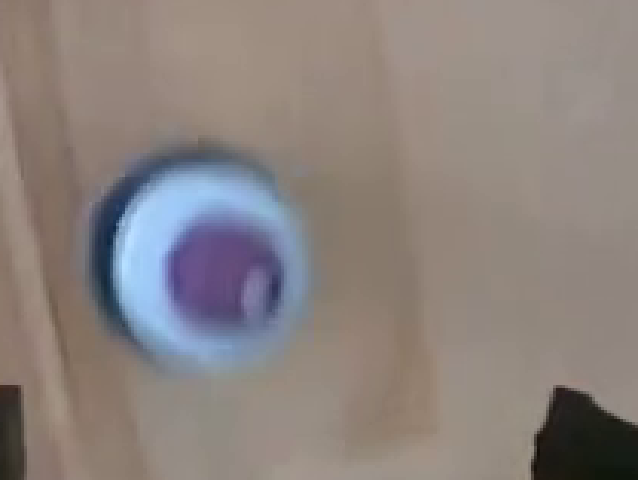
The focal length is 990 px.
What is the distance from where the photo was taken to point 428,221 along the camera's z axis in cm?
24.9

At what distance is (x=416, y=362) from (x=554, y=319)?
3.8 centimetres

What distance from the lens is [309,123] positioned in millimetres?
239

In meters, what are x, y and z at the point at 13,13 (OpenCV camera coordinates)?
(-0.069, -0.051, 0.219)

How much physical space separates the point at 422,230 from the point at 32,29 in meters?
0.105

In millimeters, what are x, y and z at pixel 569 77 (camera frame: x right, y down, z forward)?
(61, -40, 256)

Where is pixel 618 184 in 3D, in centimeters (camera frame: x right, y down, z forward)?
(7.5, -1.4, 26.1)

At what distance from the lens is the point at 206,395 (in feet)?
0.775

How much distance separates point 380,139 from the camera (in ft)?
0.800

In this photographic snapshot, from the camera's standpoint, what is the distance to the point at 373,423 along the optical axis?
24.8 cm

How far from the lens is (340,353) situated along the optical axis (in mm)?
245

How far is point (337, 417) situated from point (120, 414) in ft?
0.176

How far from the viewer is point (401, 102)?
245mm

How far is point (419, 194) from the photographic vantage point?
0.248 m

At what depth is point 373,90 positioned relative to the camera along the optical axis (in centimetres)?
24.3
